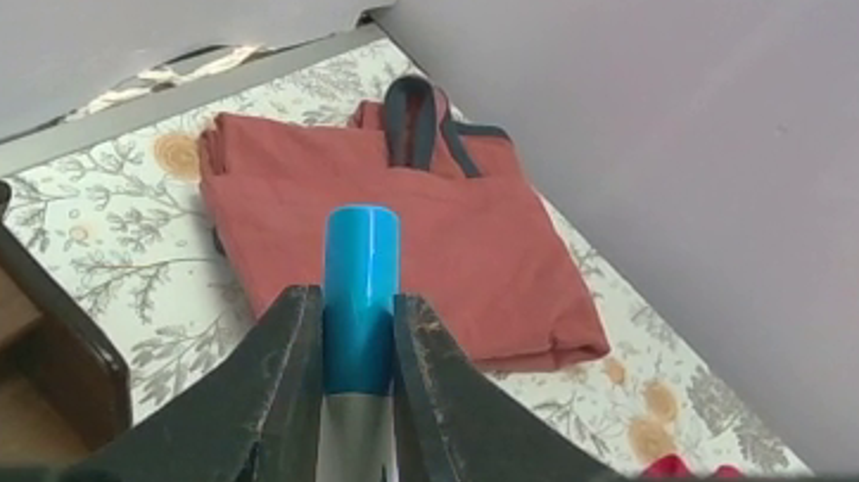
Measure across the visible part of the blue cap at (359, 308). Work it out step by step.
Real span ≈ 3.0 cm
Endpoints: (356, 391), (365, 204)
Apparent span = √((365 − 356)² + (391 − 204)²) = 187 px
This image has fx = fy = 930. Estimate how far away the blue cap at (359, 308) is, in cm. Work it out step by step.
Distance from the camera = focal length × real span / apparent span = 930 × 3.0 / 187 = 14.9 cm
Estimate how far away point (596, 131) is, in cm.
73.3
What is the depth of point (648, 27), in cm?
68.1
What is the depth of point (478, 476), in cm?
7.7
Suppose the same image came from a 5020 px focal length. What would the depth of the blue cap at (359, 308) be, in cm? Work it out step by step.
Distance from the camera = focal length × real span / apparent span = 5020 × 3.0 / 187 = 80.5 cm
